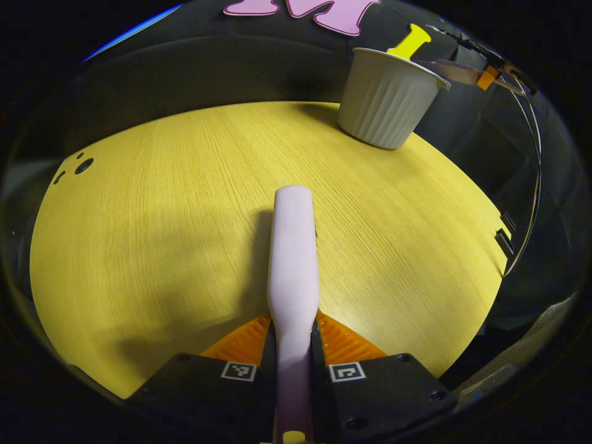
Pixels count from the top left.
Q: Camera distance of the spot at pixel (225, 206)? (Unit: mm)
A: Approximately 225 mm.
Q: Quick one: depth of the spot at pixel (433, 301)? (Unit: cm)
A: The camera is 19.2 cm from the spot at pixel (433, 301).
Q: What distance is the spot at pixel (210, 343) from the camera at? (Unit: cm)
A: It's 13.3 cm away.
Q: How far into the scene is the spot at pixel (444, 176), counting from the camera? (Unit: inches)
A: That's 15.3 in.
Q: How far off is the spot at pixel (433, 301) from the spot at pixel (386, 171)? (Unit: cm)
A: It's about 26.5 cm.
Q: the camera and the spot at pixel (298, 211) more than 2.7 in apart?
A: yep
